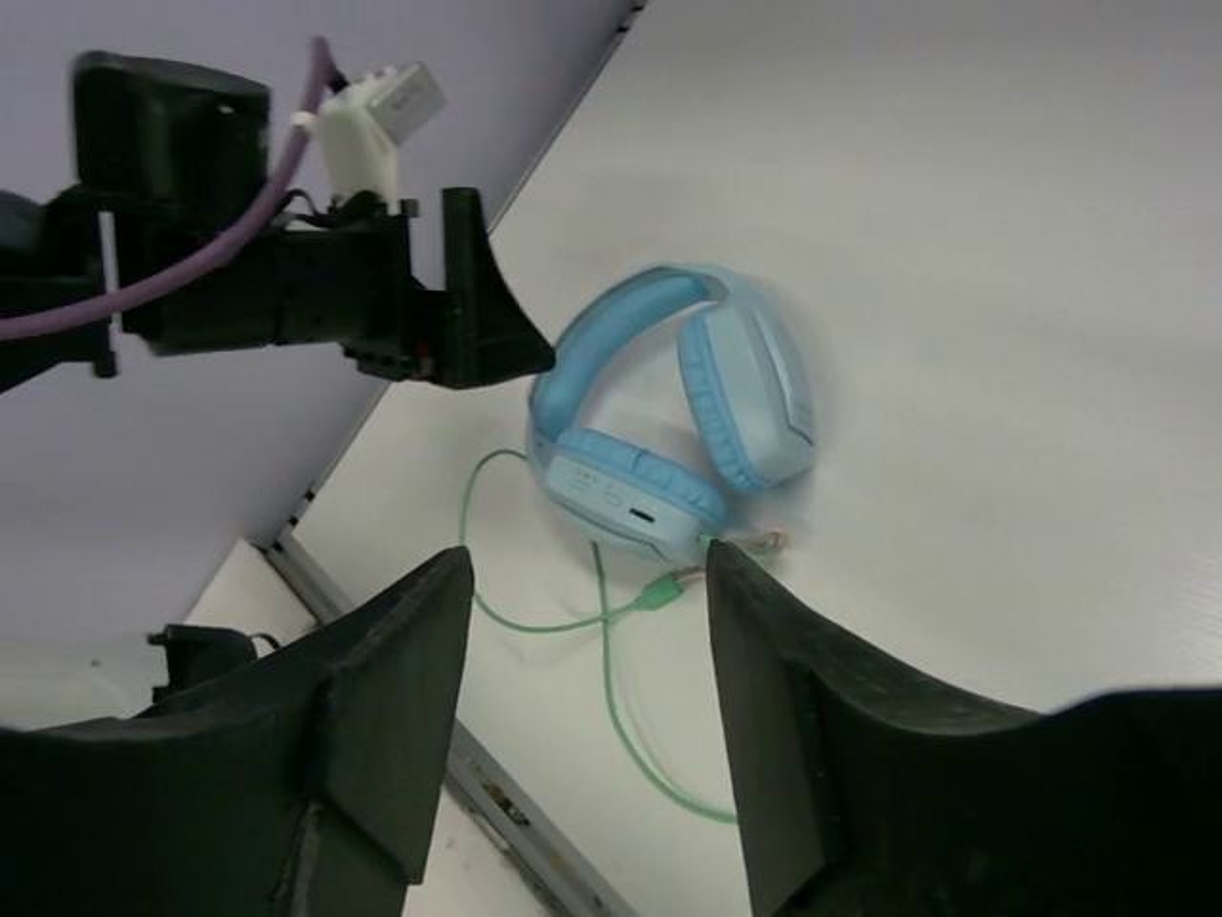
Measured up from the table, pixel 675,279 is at 2.0 inches.
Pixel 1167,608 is 0.0 inches above the table.
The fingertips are 10.7 inches off the table.
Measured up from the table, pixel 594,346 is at 1.8 inches.
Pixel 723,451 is 2.8 inches above the table.
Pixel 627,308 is 2.0 inches above the table.
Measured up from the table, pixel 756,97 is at 0.0 inches.
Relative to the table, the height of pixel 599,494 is 3.4 inches.
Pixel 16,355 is 12.5 inches above the table.
